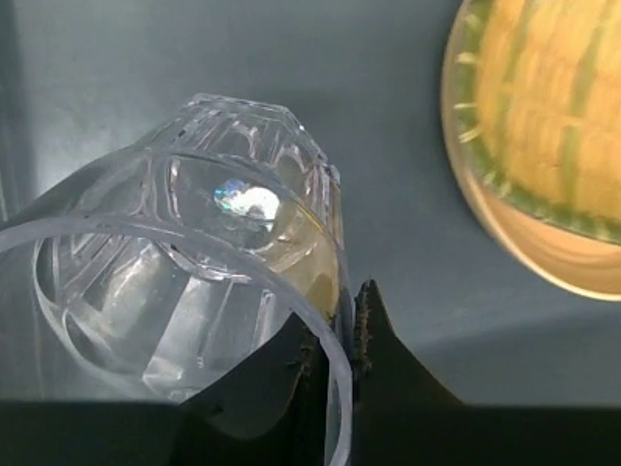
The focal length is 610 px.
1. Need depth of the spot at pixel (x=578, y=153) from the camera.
286 mm.
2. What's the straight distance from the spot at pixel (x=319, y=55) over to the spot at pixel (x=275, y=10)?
29 mm.
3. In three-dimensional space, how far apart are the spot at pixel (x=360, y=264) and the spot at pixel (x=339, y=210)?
31 mm.
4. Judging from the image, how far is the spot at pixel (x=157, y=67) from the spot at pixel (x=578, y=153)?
203 mm.
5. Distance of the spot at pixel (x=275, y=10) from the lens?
286 mm.
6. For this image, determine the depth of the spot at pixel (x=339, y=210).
301 mm.
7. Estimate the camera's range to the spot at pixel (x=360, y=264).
310 mm.
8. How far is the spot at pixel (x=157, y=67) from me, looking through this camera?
281 mm.
